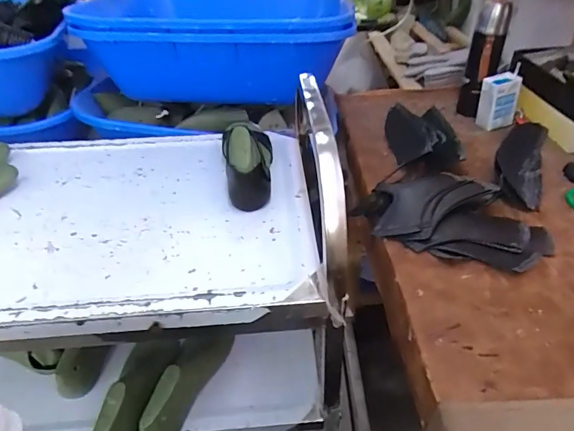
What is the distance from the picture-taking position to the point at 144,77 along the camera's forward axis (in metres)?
0.929

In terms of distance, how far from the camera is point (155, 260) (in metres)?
0.547

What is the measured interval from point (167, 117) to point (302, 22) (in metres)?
0.419

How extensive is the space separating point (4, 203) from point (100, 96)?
39.8cm

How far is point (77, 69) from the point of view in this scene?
114.2 cm

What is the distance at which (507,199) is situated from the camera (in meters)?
0.636

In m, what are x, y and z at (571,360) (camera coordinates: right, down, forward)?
(0.307, 0.157, 0.440)

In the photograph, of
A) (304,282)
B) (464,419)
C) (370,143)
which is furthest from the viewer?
(370,143)

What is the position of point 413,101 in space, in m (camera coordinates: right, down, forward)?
(0.307, -0.275, 0.977)

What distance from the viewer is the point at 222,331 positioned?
0.497 meters

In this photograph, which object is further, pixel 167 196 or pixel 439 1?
pixel 439 1

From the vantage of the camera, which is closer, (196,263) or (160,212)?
(196,263)

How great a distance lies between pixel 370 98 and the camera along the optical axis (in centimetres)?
101.0

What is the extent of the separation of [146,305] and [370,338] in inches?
34.75

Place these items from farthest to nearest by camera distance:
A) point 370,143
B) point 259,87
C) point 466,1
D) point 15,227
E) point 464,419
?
point 466,1 → point 259,87 → point 370,143 → point 15,227 → point 464,419

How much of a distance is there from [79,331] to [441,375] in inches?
15.96

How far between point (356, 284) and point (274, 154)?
21.65 inches

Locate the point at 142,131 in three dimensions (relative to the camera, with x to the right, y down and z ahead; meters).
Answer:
(-0.296, -0.173, 0.840)

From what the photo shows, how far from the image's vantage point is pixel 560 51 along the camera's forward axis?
3.047 feet

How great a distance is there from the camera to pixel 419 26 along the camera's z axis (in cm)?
155.6

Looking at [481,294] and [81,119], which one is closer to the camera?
[481,294]

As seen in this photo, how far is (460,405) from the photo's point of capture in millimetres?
409

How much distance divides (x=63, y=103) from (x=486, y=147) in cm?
98.7
